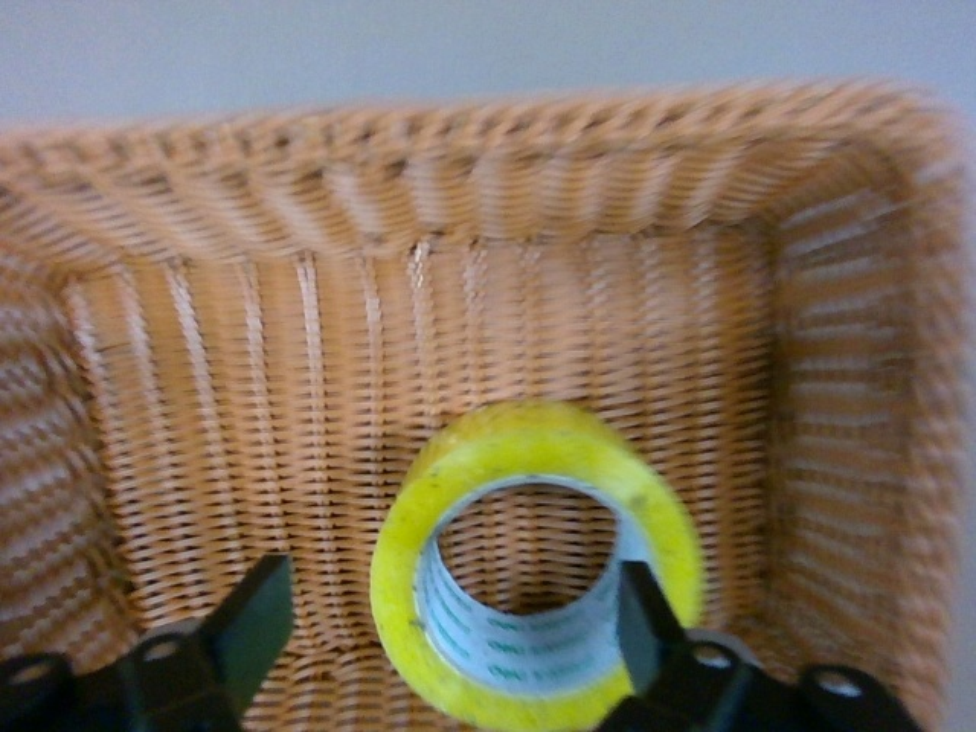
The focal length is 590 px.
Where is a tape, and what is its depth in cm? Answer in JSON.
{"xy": [543, 671], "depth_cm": 22.2}
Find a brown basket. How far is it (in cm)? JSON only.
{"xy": [252, 305], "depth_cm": 23.4}
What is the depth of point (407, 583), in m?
0.20
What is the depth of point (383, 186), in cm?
19.0
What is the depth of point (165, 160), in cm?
17.1
